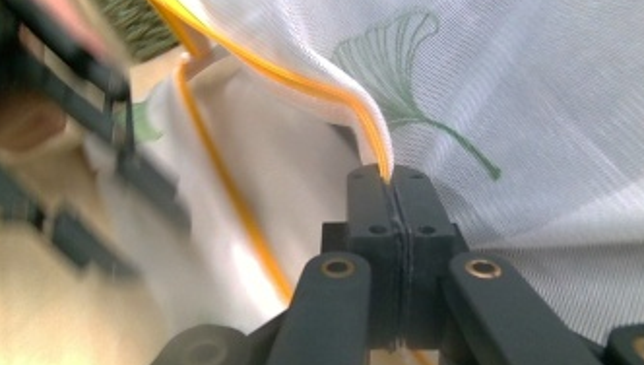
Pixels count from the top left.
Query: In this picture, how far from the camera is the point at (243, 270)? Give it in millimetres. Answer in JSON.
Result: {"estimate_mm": 185}
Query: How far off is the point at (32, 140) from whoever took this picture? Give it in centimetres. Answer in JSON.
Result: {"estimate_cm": 22.0}
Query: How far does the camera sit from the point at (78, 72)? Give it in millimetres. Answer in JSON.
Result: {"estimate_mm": 166}
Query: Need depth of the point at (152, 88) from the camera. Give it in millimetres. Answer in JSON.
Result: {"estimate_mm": 279}
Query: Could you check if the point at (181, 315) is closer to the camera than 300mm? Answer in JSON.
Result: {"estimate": true}
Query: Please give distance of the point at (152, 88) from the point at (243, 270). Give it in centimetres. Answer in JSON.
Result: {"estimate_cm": 15.7}
